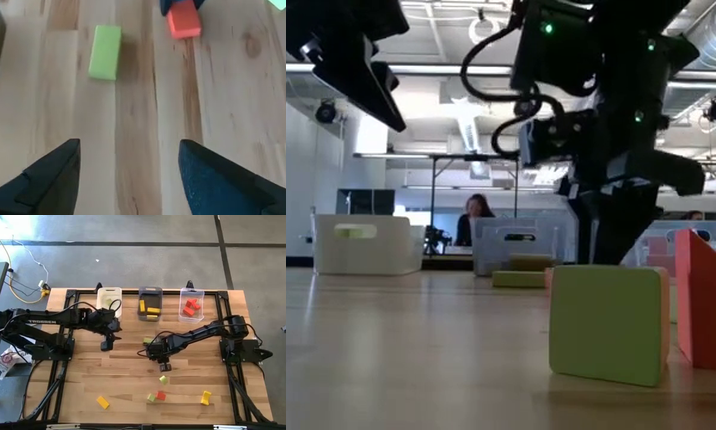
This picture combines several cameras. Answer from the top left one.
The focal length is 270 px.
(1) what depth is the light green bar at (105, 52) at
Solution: Maybe 29.4cm.
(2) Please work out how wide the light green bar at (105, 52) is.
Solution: 2.9cm, roughly.
